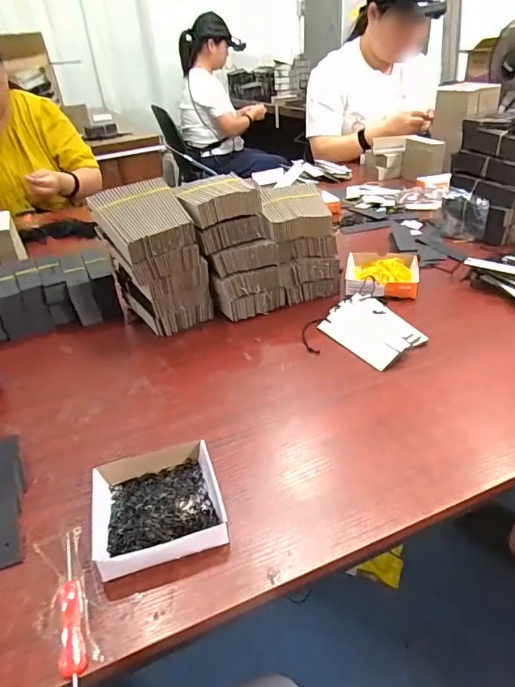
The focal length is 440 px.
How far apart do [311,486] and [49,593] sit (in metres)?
0.23

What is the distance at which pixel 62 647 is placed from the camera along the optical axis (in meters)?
0.30

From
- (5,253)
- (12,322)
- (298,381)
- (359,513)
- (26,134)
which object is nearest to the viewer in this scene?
(359,513)

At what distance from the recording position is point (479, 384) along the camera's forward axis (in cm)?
50.5

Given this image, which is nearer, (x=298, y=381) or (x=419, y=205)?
(x=298, y=381)

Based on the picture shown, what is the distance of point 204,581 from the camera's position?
33.8 centimetres

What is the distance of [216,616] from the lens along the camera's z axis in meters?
0.32

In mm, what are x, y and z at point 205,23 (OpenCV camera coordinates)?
(-271, -1666, 2302)

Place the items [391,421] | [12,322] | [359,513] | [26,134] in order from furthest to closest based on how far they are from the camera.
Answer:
1. [26,134]
2. [12,322]
3. [391,421]
4. [359,513]

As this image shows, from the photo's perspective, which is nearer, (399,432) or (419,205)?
(399,432)

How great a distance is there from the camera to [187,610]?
321 millimetres

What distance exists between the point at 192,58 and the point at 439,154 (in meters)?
1.76

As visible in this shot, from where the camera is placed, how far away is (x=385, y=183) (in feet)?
4.30

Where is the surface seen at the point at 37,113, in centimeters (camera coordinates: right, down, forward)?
(-71.4, -74.5, 143.6)

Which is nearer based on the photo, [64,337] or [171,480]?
[171,480]

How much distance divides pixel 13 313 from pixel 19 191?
1.02 meters

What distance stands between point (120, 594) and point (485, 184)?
86.6cm

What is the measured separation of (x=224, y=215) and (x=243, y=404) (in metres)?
0.26

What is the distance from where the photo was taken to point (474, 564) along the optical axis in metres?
1.07

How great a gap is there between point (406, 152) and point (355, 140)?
25.0cm

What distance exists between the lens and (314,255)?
2.185 ft

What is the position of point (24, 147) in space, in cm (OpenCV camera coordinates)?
(-74.1, -62.4, 140.9)

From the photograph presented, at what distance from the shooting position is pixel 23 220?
3.834ft
